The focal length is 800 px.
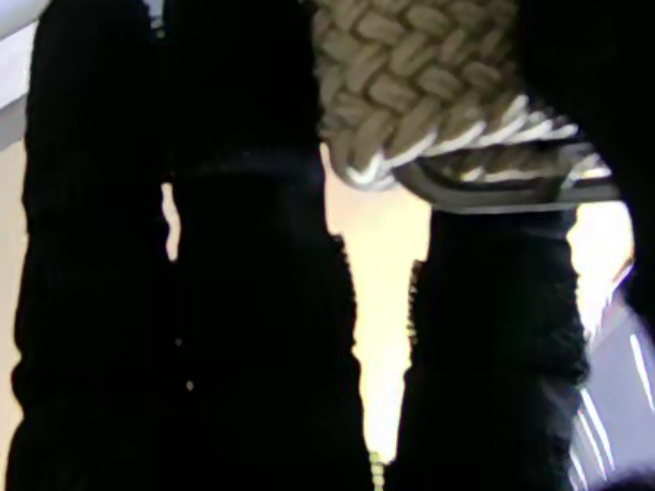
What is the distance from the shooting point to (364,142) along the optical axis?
93 mm

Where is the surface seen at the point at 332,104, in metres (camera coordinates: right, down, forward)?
(0.000, -0.017, 0.095)

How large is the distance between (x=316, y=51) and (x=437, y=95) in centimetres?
1.6

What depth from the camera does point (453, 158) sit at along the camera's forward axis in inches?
3.93

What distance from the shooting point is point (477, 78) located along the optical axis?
90 millimetres

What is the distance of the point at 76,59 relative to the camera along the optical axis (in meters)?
0.11

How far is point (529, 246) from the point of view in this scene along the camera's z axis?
0.12 m

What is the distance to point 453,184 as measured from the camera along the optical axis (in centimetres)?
10.1

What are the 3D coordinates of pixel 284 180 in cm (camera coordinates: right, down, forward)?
(-0.6, -0.8, 9.8)

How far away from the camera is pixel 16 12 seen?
34.1 cm

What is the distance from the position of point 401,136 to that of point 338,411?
0.117ft

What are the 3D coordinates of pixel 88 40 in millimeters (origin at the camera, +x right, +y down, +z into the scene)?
(-33, -29, 106)

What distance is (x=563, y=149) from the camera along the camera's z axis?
0.10 m

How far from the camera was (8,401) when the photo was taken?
374 millimetres
